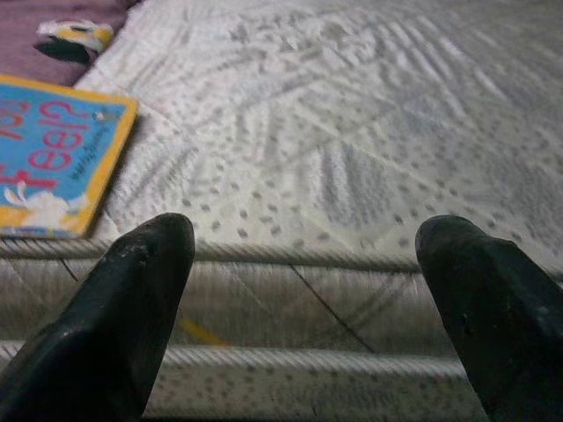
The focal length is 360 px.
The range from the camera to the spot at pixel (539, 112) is 39.2 centimeters.
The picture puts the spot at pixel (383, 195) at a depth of 27.5 centimeters.
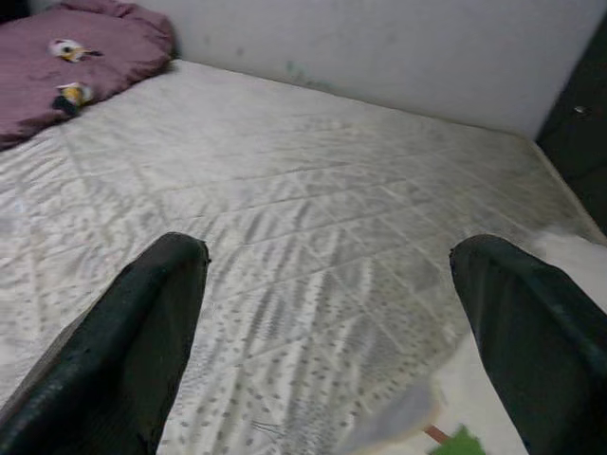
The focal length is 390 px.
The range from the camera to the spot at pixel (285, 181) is 81.1 centimeters.
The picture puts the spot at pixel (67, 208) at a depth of 64.5 centimeters.
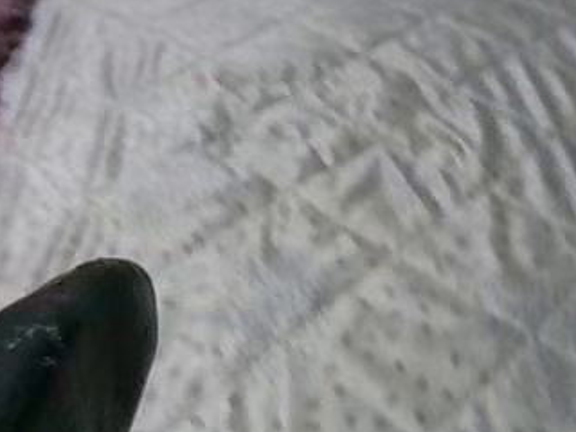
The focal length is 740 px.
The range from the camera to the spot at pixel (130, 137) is 57.0 centimeters.
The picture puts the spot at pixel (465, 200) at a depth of 49.7 centimeters.
